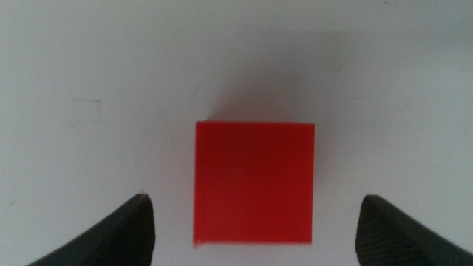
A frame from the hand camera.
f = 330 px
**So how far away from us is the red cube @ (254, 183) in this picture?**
14.4 cm from the camera.

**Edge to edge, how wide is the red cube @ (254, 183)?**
Just about 5.4 cm.

